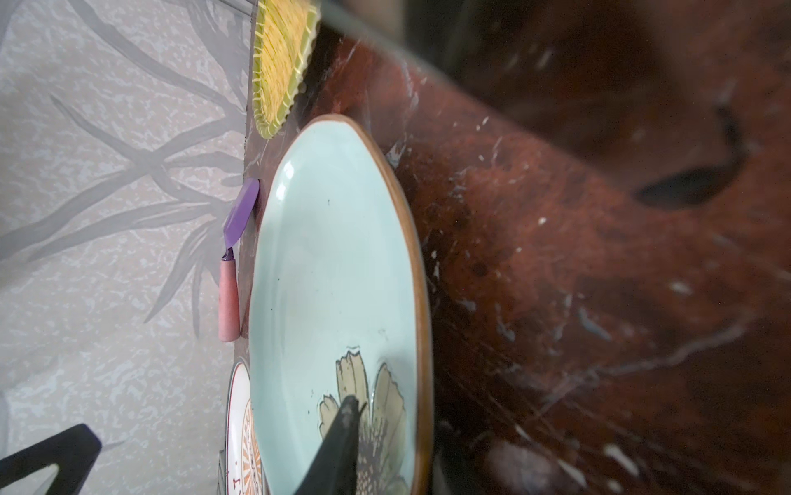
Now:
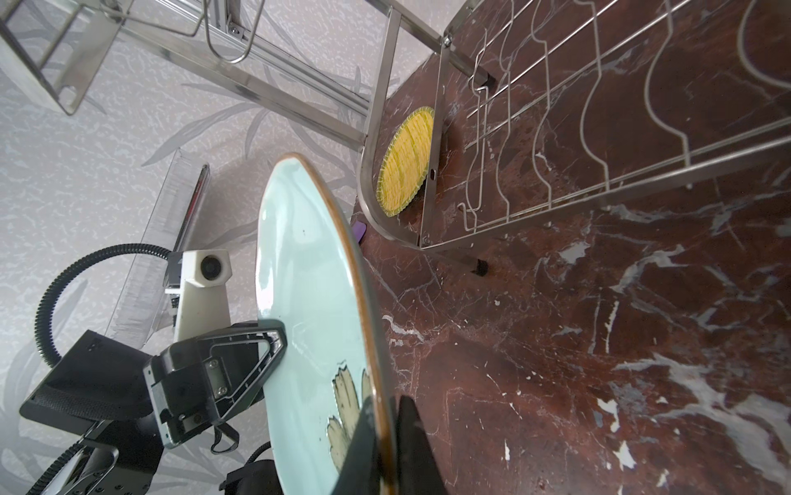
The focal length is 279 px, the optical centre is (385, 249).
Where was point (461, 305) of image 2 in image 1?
[562, 369]
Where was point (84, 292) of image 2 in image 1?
out of view
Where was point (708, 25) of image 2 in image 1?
out of view
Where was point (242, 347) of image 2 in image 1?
moved
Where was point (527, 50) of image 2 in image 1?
out of view
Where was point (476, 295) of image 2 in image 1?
[667, 323]
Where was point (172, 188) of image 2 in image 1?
out of view
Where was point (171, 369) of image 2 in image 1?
moved
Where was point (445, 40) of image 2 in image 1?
out of view
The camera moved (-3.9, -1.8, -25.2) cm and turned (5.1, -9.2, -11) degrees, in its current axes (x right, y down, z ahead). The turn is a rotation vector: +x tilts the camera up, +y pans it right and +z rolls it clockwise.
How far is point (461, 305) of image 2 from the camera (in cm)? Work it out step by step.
In image 1: (562, 369)
Lens distortion: small, but non-square pixels can throw off triangulation
Depth ~ 30.7 cm
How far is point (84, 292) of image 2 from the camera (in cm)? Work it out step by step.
In image 1: out of view, so can't triangulate
Depth ~ 54.8 cm
